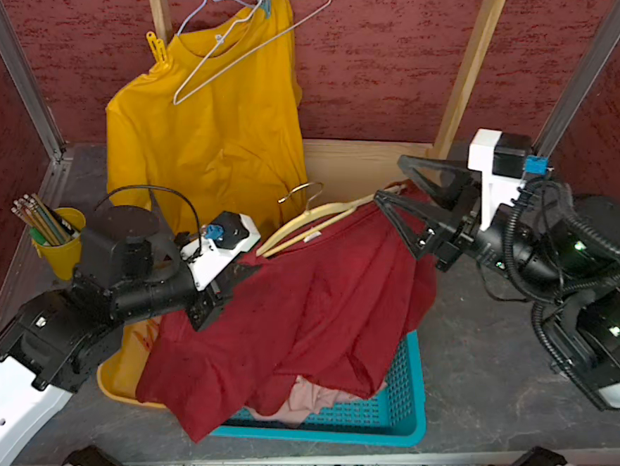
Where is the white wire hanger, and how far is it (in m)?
(283, 31), 0.917 m
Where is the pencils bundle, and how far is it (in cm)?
(34, 211), 89.5 cm
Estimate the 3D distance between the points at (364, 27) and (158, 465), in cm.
86.6
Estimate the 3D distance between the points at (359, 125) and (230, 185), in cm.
37.0
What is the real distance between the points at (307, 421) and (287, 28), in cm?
67.2
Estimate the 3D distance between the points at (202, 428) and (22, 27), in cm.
83.4
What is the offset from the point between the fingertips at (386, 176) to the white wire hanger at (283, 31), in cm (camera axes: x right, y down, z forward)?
-10.6, -27.5, 37.0
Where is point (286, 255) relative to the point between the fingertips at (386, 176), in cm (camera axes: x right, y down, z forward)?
-10.6, 9.7, 10.2
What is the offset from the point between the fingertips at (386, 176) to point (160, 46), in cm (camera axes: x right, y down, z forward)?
-28.4, -19.1, 17.8
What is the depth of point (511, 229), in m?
0.50
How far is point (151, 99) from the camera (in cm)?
76.7
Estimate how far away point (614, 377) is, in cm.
44.0
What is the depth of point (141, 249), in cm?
48.3
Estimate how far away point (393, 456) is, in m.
0.82
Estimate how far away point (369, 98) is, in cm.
114.0
